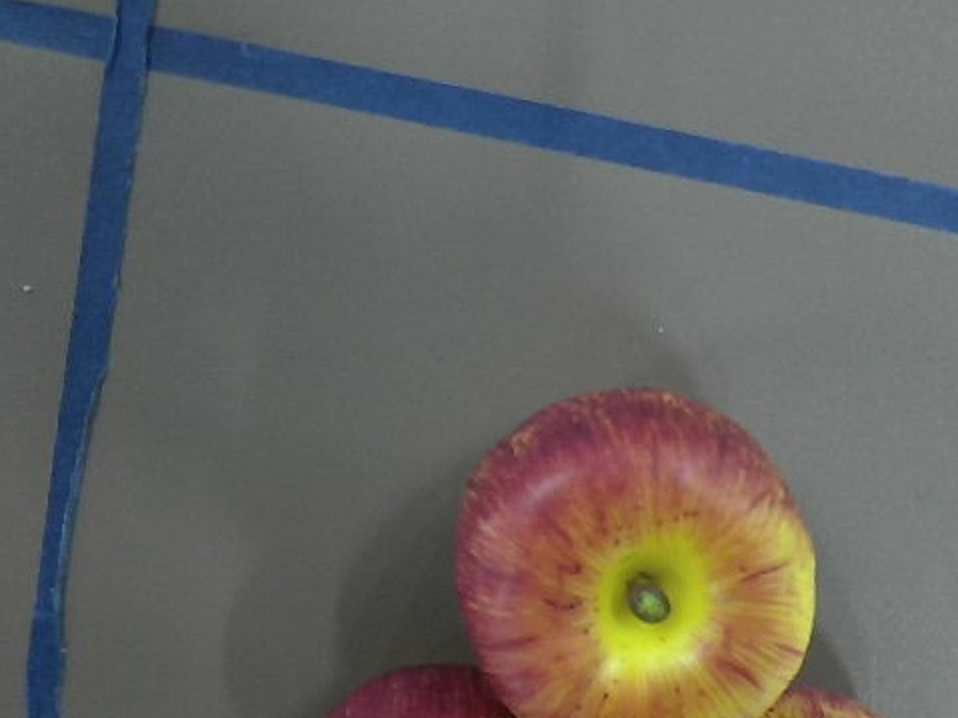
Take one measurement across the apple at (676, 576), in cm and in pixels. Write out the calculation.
Physical size ≈ 6.4 cm
Endpoints: (457, 576), (813, 576)
Size in pixels = 813 - 457 = 356 px
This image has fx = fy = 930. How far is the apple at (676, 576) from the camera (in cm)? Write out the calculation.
Distance = focal length * physical size / size in pixels = 930 * 6.4 / 356 = 16.7 cm
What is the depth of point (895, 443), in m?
0.219
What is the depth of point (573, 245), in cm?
21.3
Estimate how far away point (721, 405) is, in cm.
21.8
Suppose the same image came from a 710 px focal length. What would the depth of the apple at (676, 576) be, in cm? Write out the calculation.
Distance = focal length * physical size / size in pixels = 710 * 6.4 / 356 = 12.8 cm
